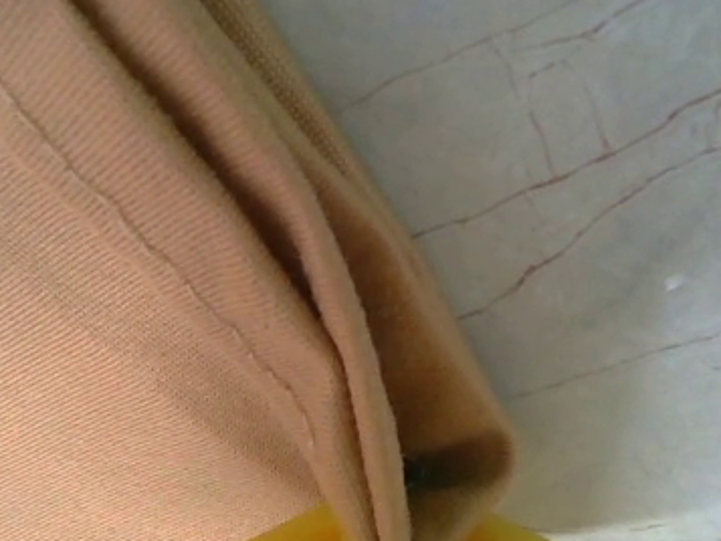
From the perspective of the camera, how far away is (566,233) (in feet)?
0.221

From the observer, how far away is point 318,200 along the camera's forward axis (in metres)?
0.065

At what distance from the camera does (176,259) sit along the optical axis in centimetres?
6.9

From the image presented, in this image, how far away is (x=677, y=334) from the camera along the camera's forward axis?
7.2 cm

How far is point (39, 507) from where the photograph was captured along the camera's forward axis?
96mm

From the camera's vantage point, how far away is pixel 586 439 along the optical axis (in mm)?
82

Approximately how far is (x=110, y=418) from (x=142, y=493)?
0.012 metres

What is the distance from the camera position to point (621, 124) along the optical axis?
0.061 meters

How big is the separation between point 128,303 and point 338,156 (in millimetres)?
25

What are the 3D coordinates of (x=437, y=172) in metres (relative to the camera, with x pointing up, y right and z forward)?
(0.008, 0.006, 0.066)

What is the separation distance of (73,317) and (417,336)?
0.109 ft

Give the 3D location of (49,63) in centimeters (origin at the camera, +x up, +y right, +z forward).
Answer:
(1.6, -2.4, 6.0)

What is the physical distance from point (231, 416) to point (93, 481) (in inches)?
0.87

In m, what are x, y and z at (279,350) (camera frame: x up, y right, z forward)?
(-0.007, -0.007, 0.071)

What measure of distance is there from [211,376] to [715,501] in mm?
54

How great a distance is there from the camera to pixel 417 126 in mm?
64

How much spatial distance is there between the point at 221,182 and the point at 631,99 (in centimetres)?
3.3

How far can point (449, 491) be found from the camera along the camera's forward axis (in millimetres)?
80
